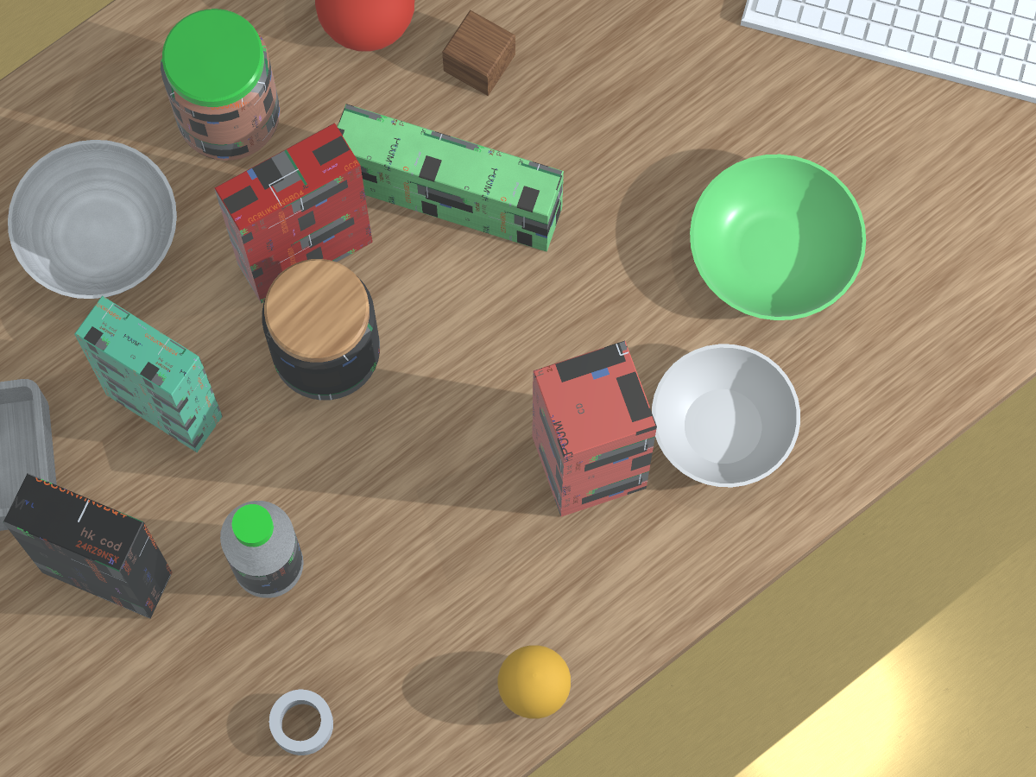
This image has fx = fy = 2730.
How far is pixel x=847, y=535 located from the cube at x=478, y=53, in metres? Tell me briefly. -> 0.9 m or so.
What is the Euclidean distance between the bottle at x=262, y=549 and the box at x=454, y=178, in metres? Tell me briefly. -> Close to 0.3 m.
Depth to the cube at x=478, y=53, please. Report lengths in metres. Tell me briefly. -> Maybe 2.2 m.
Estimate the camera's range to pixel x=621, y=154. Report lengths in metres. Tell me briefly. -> Around 2.3 m.
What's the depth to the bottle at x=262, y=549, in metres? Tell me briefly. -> About 2.1 m from the camera.
